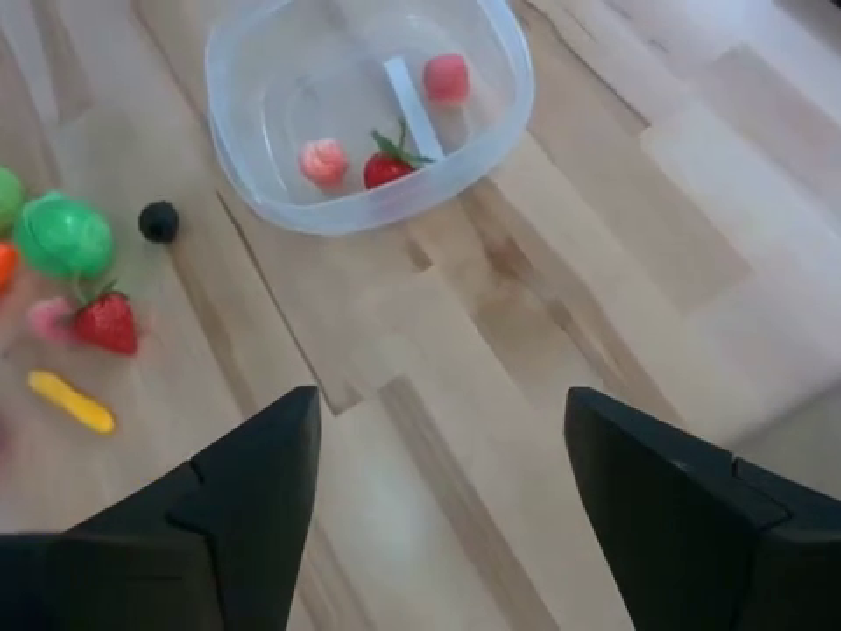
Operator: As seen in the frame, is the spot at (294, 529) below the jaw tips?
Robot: yes
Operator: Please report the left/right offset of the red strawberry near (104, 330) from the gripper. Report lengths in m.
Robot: left by 0.177 meters
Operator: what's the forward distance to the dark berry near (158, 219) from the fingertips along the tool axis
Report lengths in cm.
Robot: 24.1 centimeters
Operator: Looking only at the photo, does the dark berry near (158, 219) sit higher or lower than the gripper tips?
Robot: higher
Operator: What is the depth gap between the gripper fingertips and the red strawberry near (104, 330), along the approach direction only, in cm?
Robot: 19.5 centimeters
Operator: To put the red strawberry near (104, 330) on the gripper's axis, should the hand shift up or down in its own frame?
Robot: down
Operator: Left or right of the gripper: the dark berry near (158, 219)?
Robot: left
